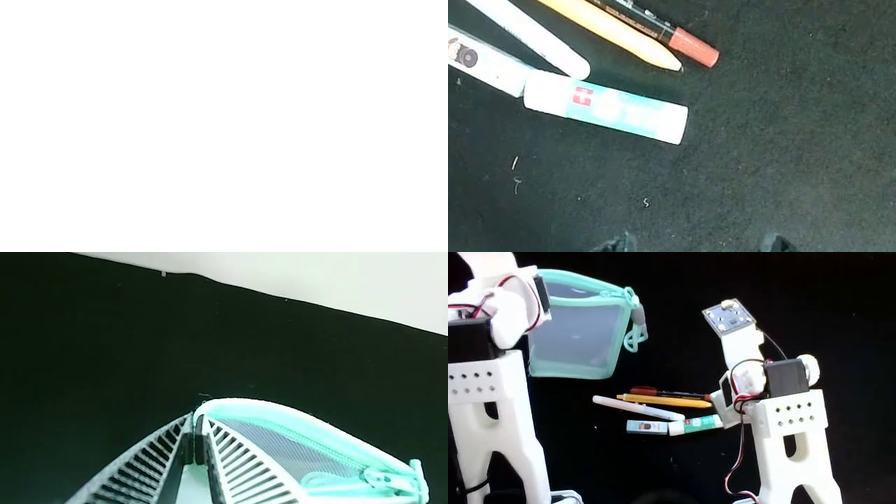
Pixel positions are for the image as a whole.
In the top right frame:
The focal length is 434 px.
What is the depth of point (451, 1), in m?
0.224
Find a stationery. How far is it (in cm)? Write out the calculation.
Location: (527, 30)
Edges: (492, 21), (507, 0)
Span in the image = √((507 − 492)² + (21 − 0)²) = 26 px
Actual span ≈ 1.3 cm
Distance from the camera = focal length × actual span / span in the image = 434 × 1.3 / 26 = 21.7 cm
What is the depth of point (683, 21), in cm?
23.1
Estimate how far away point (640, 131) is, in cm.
22.9
